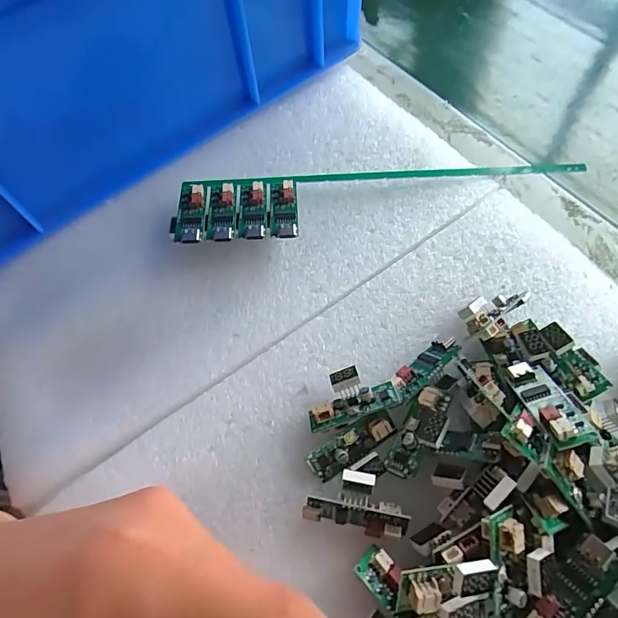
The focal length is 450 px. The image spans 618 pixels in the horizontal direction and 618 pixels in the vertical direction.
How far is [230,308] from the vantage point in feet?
0.72

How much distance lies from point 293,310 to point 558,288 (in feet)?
0.42

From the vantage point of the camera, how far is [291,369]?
0.671ft

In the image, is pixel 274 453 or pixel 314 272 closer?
pixel 274 453

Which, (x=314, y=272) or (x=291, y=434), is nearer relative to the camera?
(x=291, y=434)

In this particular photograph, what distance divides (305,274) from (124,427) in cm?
10.8

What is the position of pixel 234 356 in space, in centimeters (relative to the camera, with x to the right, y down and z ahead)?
(-3.5, 2.2, 20.9)

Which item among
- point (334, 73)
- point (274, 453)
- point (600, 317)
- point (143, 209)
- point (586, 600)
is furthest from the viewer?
point (334, 73)

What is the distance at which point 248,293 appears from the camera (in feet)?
0.73

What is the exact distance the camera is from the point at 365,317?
8.45 inches

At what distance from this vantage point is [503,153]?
29.8 centimetres

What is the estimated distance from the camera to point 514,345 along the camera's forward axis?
197 millimetres

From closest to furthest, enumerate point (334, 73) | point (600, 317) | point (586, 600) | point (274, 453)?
point (586, 600) → point (274, 453) → point (600, 317) → point (334, 73)

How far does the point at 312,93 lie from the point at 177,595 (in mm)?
273

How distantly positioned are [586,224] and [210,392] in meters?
0.24

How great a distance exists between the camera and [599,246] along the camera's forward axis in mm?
267

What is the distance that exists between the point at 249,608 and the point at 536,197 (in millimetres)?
273

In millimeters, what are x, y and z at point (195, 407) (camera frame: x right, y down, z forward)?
(-50, 43, 198)

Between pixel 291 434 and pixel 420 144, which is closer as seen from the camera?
pixel 291 434

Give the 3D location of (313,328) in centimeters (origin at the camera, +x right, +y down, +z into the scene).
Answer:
(0.2, 0.9, 21.3)

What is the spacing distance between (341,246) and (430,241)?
0.148 ft

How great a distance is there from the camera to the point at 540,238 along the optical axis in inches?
8.98

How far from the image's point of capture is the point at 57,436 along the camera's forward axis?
0.20 metres
